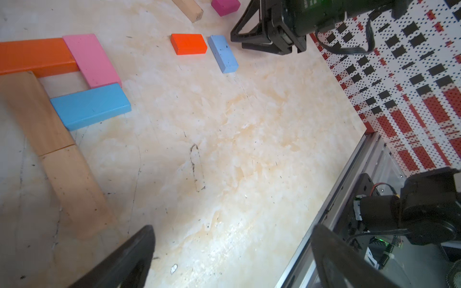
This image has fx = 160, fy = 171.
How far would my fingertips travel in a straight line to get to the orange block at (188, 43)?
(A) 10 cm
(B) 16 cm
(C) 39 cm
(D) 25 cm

D

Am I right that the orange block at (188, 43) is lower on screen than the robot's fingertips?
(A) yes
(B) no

B

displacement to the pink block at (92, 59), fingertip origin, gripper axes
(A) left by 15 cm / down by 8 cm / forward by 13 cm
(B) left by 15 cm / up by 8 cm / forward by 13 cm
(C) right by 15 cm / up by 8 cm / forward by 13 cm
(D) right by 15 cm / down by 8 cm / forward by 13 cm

B

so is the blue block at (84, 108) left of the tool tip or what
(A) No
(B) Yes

B

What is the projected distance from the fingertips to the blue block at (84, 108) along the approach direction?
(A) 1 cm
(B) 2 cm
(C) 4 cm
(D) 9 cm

D

